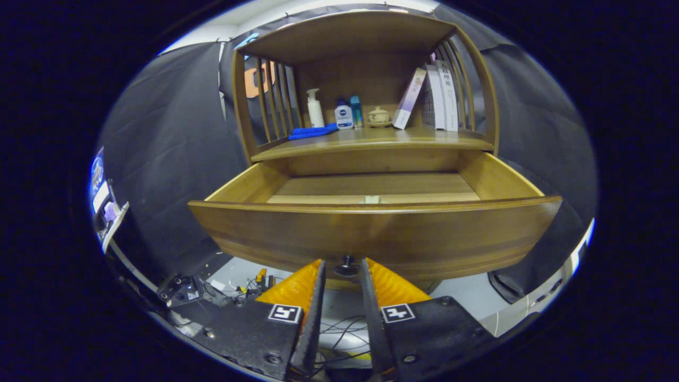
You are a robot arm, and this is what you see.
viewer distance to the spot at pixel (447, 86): 31.4 cm
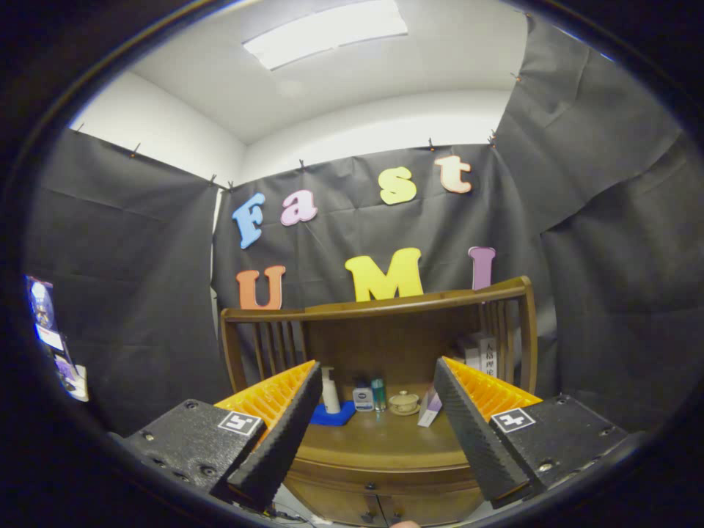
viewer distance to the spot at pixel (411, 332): 62.3 cm
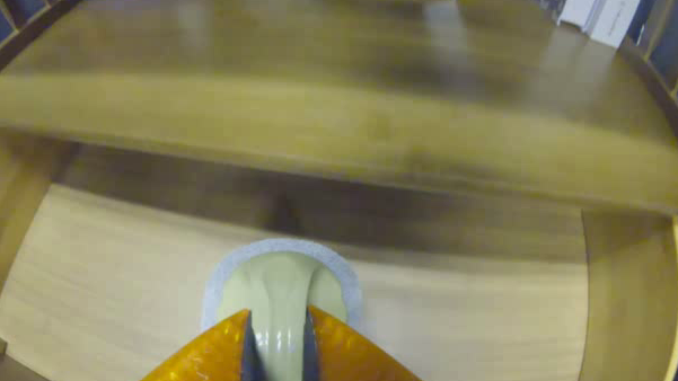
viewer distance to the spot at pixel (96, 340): 20.6 cm
